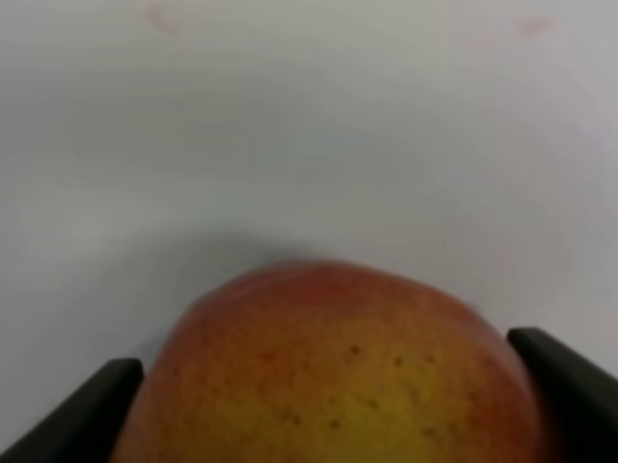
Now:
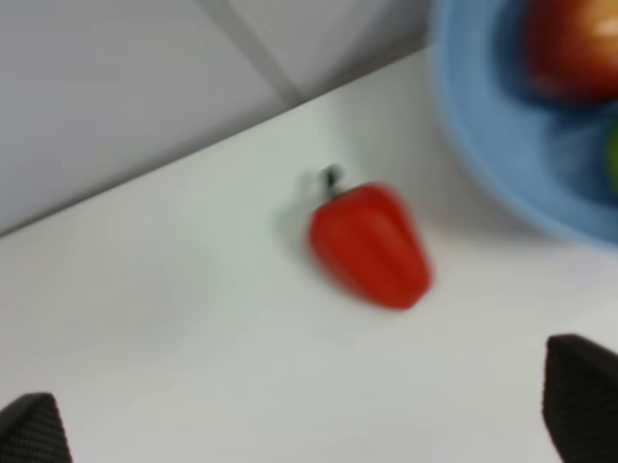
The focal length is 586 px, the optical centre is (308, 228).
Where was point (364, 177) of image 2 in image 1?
out of view
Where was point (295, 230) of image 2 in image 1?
out of view
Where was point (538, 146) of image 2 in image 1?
out of view
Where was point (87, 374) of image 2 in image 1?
out of view
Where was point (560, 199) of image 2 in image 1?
out of view
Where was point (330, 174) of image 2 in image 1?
out of view
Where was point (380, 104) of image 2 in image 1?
out of view
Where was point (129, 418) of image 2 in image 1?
out of view
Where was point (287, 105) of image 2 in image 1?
out of view
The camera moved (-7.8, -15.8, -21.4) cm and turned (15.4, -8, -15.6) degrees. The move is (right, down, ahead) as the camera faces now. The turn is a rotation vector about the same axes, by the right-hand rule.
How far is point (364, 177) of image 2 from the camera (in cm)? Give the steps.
Same point in image 1: out of view, so can't triangulate
Depth by eye ~ 39.0 cm
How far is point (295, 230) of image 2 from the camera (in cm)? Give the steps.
Same point in image 1: out of view, so can't triangulate
Depth by eye ~ 39.7 cm
